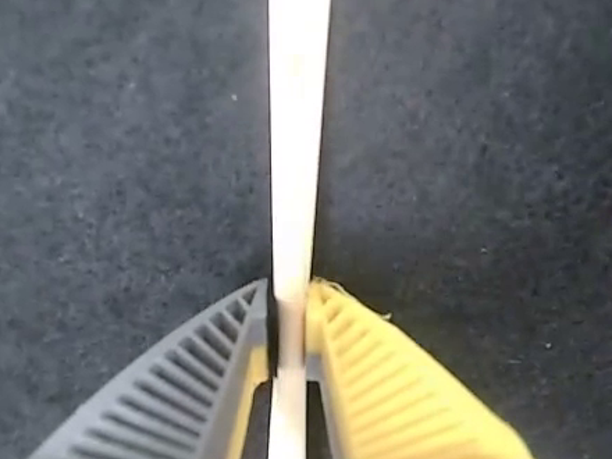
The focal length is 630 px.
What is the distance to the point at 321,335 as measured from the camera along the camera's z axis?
0.115m

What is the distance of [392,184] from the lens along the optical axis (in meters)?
0.129

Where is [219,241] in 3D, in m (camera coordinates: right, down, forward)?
(-0.019, 0.003, 0.136)

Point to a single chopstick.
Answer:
(301, 85)

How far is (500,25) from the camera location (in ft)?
0.370

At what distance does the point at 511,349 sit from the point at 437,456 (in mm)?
71

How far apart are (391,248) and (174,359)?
54mm

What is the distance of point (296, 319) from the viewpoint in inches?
5.34

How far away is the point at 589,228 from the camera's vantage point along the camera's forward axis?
0.133 meters

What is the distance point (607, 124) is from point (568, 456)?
0.092m

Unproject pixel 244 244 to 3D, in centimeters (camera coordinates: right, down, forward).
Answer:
(-1.3, 0.3, 13.6)

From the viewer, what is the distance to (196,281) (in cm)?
14.1

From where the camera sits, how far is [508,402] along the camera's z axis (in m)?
0.159

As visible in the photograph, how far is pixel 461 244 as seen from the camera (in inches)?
5.36

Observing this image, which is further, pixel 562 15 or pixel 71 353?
pixel 71 353

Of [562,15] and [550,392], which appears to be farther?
[550,392]
